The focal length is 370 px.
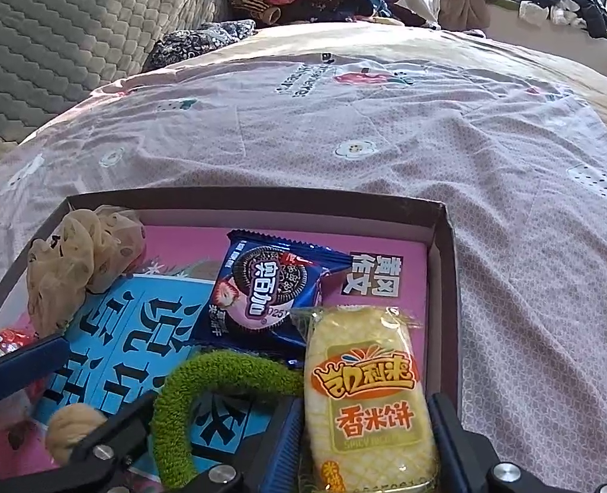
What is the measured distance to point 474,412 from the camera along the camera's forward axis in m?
0.135

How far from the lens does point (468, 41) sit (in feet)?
3.130

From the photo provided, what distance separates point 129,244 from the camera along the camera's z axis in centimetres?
21.9

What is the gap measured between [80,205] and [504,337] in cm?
33.0

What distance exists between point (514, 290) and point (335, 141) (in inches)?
8.05

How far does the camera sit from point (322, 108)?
386mm

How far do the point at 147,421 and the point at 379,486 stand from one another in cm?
9.7

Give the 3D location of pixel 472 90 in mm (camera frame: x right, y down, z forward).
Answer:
(226, -235, 448)

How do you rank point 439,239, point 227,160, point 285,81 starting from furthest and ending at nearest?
point 285,81 > point 227,160 > point 439,239

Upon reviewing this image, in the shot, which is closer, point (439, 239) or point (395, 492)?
point (395, 492)

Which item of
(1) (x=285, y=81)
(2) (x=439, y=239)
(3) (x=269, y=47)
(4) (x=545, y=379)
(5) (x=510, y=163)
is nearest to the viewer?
(4) (x=545, y=379)

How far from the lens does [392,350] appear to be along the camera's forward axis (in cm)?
11.2

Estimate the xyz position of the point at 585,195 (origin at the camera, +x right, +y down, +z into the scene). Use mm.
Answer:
(242, -58, 249)

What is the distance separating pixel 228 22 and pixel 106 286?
4.188ft

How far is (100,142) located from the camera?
1.388 feet

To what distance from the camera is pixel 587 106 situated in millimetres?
459

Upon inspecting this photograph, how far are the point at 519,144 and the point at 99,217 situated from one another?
1.207 feet

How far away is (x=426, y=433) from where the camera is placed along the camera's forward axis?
8.9 cm

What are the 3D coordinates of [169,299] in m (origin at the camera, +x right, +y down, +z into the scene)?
(-0.081, 0.029, 0.207)

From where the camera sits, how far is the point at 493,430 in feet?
0.415

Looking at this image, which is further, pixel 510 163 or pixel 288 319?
pixel 510 163

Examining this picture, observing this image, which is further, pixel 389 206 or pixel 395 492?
pixel 389 206

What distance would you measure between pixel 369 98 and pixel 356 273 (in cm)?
28.8
